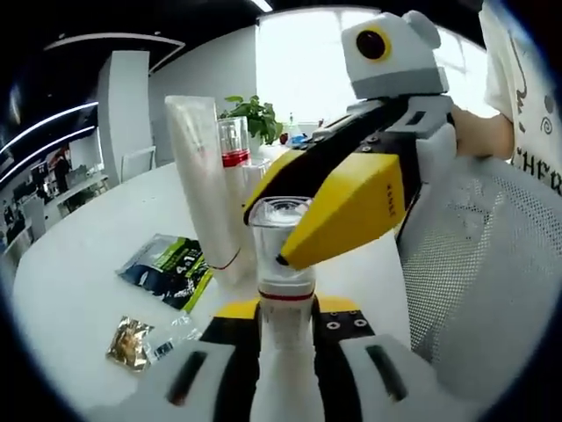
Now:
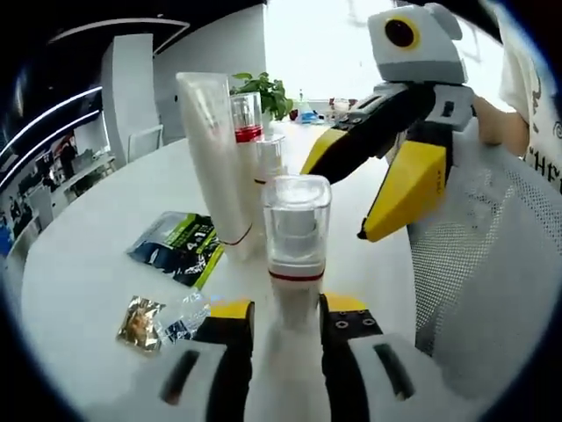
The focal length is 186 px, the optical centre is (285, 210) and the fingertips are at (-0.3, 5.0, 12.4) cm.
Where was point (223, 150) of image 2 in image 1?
[210, 174]
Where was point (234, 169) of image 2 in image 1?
[221, 192]
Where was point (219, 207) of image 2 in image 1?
[205, 231]
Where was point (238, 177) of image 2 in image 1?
[225, 200]
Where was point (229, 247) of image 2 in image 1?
[218, 271]
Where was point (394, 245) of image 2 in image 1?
[385, 263]
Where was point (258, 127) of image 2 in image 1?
[245, 151]
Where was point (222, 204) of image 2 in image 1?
[209, 227]
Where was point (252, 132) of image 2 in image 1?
[239, 156]
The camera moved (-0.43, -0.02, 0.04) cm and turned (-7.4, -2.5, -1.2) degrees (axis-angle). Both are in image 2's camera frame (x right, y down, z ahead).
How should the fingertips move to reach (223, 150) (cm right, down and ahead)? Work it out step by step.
Match in image 1: (210, 174)
Lens distortion: small
Without the rotation = (210, 174) rotated by (7.4, 2.5, 1.2) degrees = (218, 148)
Shift in x = 218 - 223 = -5 px, too small to triangulate
Depth ≈ 13.5 cm
Right of the camera ≈ -4.8 cm
Down from the camera ≈ -4.7 cm
Offset = (right, down, depth) - fingertips = (-4.8, -4.7, 13.5) - (-0.3, 5.0, 12.4) = (-4.5, -9.7, 1.1) cm
Between the fingers? no
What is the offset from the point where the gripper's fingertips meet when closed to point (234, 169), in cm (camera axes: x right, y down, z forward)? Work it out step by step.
Match in image 1: (221, 192)
Lens distortion: small
Without the rotation = (221, 192) rotated by (7.4, 2.5, 1.2) degrees = (229, 166)
Shift in x = 229 - 234 = -5 px, too small to triangulate
Depth ≈ 15.3 cm
Right of the camera ≈ -4.3 cm
Down from the camera ≈ -3.5 cm
Offset = (right, down, depth) - fingertips = (-4.3, -3.5, 15.3) - (-0.3, 5.0, 12.4) = (-4.0, -8.5, 2.9) cm
Between the fingers? no
